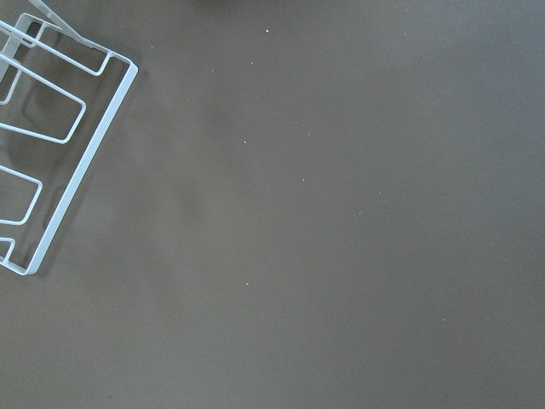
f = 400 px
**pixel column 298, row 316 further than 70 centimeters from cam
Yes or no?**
No

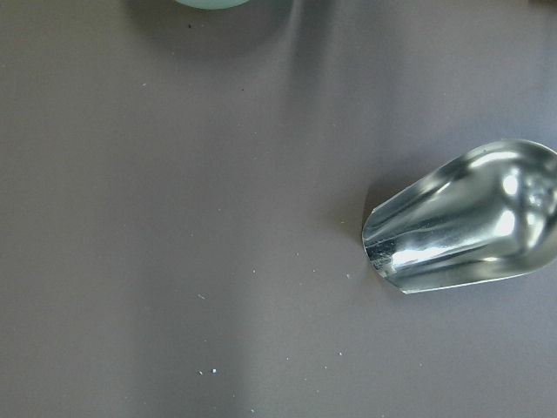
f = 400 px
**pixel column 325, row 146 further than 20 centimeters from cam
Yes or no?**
Yes

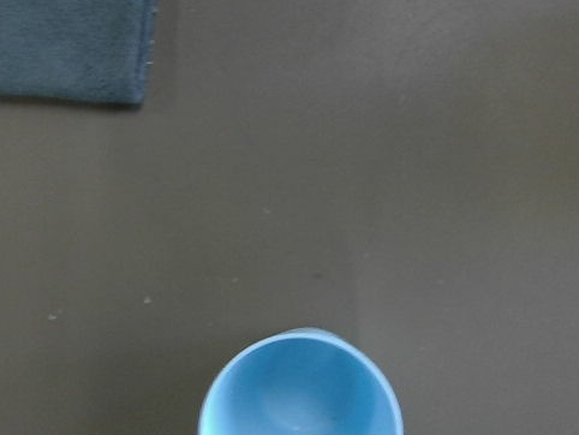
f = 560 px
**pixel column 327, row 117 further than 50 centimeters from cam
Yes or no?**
No

